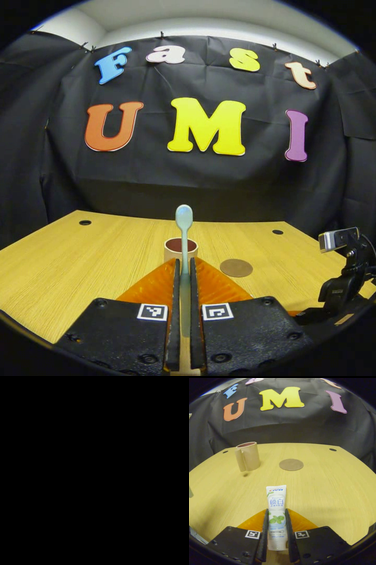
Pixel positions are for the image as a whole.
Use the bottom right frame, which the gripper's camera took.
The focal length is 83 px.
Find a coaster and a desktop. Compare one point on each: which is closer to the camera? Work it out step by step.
Coaster: pixel (291, 464), depth ≈ 31.7 cm
Desktop: pixel (332, 486), depth ≈ 19.5 cm
Depths: 19.5 < 31.7
Answer: desktop
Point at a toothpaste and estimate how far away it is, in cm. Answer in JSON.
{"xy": [276, 508], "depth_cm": 12.7}
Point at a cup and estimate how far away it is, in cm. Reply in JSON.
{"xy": [247, 456], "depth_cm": 25.9}
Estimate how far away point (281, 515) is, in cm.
11.5
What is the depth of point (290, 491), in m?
0.201
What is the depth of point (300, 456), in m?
0.383
